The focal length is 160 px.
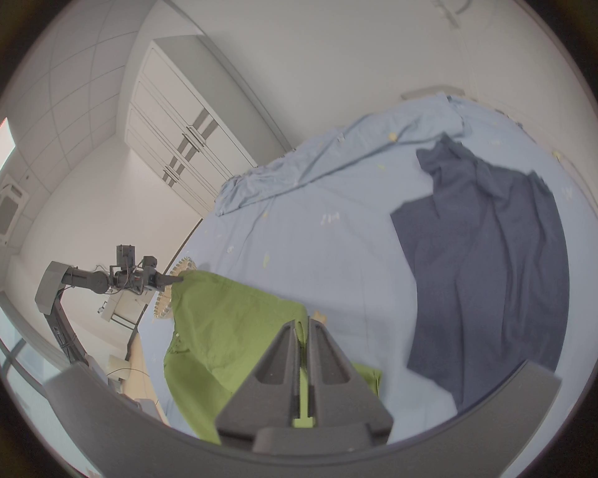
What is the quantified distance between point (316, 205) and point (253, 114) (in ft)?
4.660

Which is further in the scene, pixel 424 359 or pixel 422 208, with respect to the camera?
pixel 422 208

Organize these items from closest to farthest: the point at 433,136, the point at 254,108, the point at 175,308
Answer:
the point at 175,308 → the point at 433,136 → the point at 254,108

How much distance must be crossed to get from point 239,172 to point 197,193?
855 millimetres

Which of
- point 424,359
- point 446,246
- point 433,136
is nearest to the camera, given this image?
point 424,359

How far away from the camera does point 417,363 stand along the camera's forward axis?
0.132m

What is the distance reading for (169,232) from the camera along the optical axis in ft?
8.913

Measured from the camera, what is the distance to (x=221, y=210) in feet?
3.178

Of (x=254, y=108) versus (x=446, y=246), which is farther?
(x=254, y=108)

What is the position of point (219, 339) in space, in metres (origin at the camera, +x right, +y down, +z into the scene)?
(-0.130, 0.167, 0.225)

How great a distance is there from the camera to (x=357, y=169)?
18.44 inches

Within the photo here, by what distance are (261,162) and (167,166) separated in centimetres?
133.4

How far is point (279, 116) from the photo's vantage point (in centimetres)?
131.9

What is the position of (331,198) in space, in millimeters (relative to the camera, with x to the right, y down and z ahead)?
(95, -114, 442)

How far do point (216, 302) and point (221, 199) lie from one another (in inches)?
38.21

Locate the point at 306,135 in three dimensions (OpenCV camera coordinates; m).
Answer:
(0.088, -1.020, 1.418)

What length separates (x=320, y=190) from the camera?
0.503m

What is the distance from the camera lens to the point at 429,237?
21.8cm

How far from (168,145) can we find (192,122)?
52.7cm

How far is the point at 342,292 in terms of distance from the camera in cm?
25.8

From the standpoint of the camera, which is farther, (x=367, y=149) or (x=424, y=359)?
(x=367, y=149)

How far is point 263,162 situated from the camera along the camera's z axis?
4.328 ft

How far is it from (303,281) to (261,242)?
0.763ft
